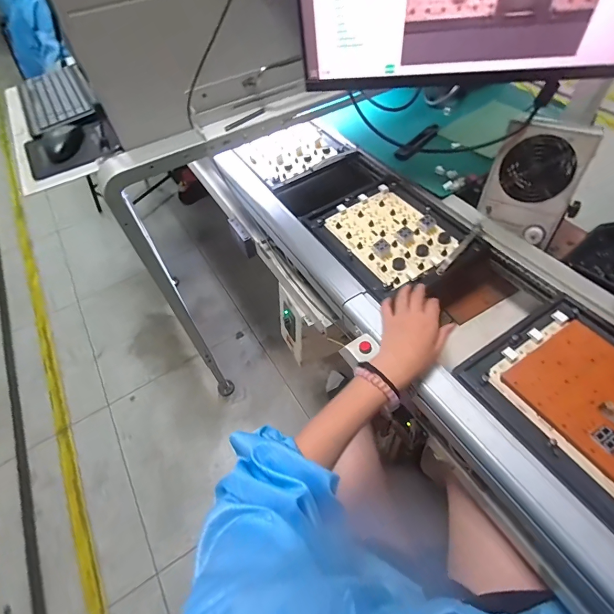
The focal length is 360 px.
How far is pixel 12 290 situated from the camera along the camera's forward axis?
5.665 ft

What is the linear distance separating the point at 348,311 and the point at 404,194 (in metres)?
0.320

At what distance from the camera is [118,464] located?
124.9 centimetres

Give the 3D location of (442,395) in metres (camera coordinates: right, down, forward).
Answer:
(0.180, 0.118, 0.478)

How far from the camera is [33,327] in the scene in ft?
5.431

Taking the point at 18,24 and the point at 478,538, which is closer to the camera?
the point at 478,538

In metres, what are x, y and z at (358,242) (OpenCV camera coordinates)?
(0.096, -0.120, 0.671)

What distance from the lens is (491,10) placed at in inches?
19.25

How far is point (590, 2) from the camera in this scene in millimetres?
467

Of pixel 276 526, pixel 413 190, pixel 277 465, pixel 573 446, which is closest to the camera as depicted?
pixel 276 526

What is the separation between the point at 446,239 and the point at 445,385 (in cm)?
29.6

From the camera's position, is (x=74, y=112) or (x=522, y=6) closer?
(x=522, y=6)

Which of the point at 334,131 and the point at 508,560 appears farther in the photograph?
the point at 334,131

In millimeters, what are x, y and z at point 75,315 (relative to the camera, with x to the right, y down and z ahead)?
(-1035, 39, 1606)

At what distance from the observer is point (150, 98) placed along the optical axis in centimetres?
63.1

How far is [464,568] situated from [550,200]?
0.625 metres

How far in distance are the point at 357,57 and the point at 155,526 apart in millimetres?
1299

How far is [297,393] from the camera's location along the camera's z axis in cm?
130.2

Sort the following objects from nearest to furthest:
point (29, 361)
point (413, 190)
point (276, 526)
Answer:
point (276, 526) → point (413, 190) → point (29, 361)

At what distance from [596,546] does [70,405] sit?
154.2 cm

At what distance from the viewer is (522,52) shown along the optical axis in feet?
1.729

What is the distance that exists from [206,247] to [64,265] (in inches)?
30.77

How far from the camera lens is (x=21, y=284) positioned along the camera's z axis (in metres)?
1.779
